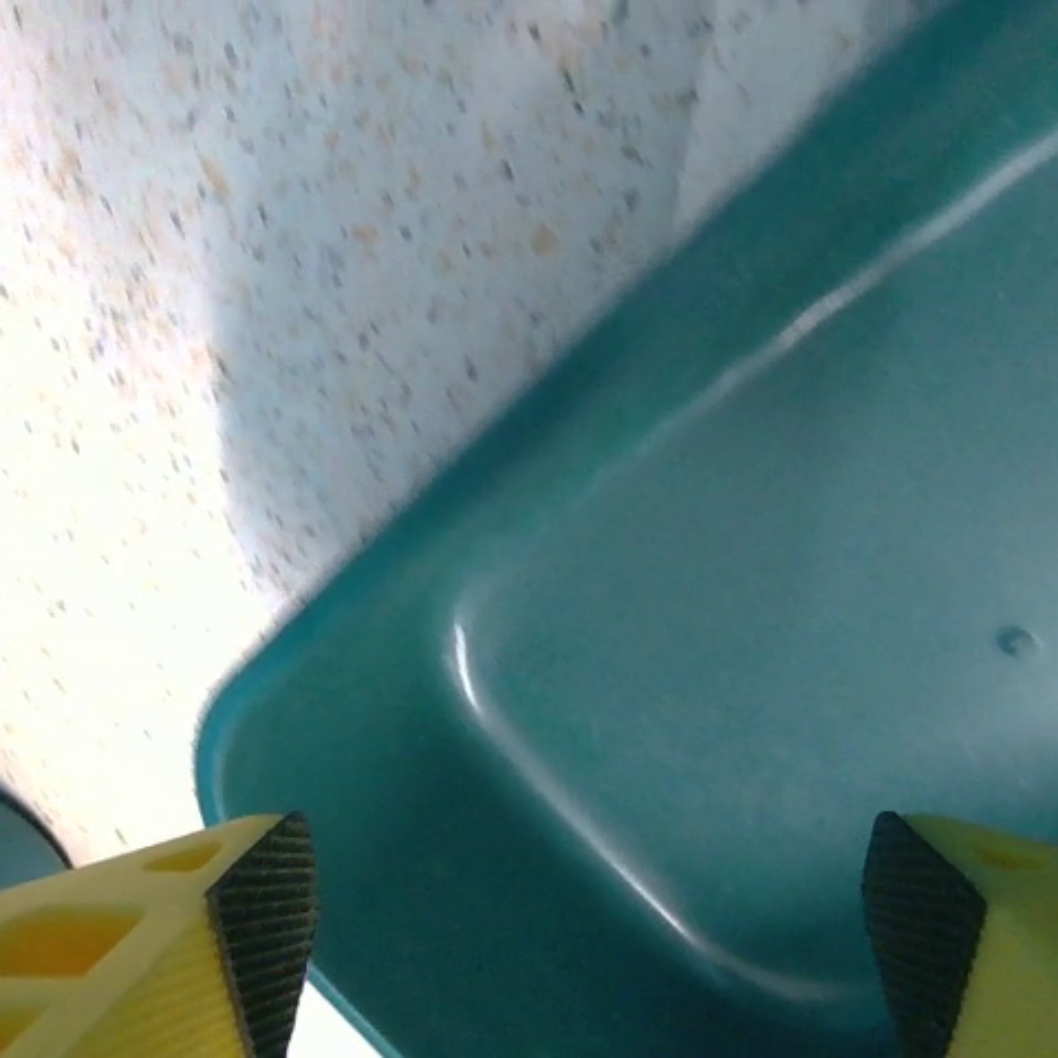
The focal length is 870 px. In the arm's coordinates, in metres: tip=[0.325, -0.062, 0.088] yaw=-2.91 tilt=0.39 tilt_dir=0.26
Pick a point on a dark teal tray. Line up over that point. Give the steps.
Dark teal tray: pixel (889, 516)
Going straight down, the gripper lands at: (749, 545)
Error right in the image: about 0.023 m
Error up in the image: about 0.010 m
Image right, in the arm's axes = (cos(yaw), sin(yaw)) = (cos(-2.91), sin(-2.91)) = (-0.973, -0.230)
Image up, in the arm's axes = (-sin(yaw), cos(yaw)) = (0.230, -0.973)
Move = error right * image right + error up * image up = 0.023 * (-0.973, -0.230) + 0.010 * (0.230, -0.973) = (-0.020, -0.015) m
Goal = tip + move = (0.325, -0.062) + (-0.020, -0.015) = (0.305, -0.077) m
Distance to move = sqrt((-0.020)^2 + (-0.015)^2) = 0.025 m
Lined up before the move (within 0.02 m)? 0.025 >= 0.02, so no
